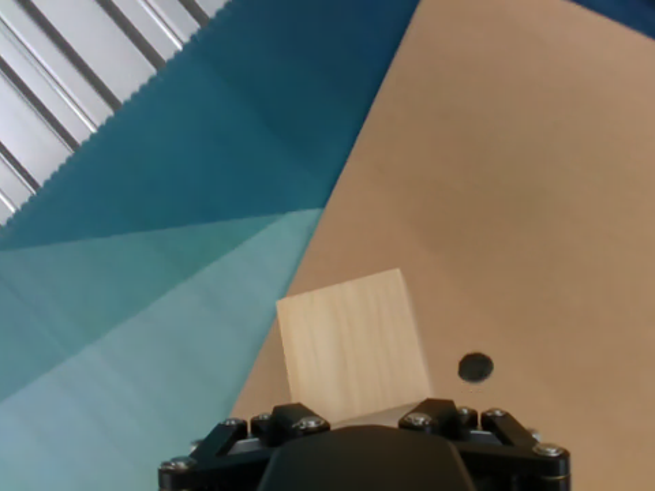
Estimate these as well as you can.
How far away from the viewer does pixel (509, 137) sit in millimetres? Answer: 377 millimetres
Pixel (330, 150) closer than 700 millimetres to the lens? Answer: yes
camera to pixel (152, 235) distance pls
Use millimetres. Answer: 419 millimetres
